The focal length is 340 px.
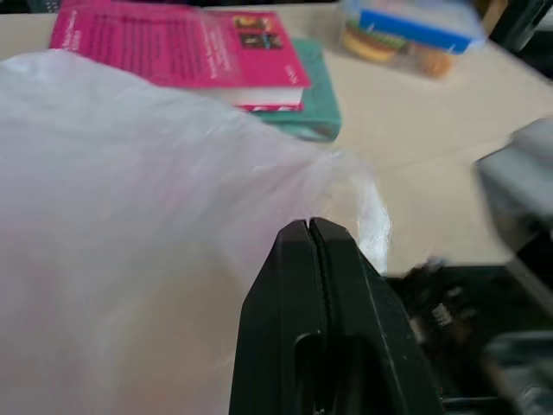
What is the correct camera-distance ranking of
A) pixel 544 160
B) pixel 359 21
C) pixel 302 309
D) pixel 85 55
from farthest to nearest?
pixel 359 21 > pixel 85 55 > pixel 544 160 > pixel 302 309

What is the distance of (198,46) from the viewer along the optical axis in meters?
0.340

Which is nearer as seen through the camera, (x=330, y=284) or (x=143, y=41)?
(x=330, y=284)

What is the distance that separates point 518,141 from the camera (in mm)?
92

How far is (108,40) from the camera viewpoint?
1.040 feet

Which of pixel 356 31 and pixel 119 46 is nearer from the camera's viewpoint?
pixel 119 46

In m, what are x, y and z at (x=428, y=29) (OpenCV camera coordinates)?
(0.198, -0.234, 0.438)

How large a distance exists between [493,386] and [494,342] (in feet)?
0.034

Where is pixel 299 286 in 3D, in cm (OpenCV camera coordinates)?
(0.4, 1.4, 6.3)

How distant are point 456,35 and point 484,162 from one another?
17.33 inches

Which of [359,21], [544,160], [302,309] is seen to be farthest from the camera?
[359,21]

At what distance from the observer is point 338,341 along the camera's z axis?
5.6 cm

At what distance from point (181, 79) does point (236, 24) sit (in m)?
0.131

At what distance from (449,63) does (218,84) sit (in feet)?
1.177

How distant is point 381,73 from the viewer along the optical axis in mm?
487

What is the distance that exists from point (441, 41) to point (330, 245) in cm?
48.2

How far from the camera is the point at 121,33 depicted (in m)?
0.329

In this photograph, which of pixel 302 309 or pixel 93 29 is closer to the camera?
pixel 302 309

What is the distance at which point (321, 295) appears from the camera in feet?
0.204

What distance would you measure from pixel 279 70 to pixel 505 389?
0.320 metres

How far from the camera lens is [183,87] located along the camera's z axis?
297 millimetres

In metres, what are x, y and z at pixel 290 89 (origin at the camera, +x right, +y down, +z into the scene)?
(0.014, -0.117, 0.331)

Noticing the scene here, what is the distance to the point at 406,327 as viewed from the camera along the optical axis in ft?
0.189
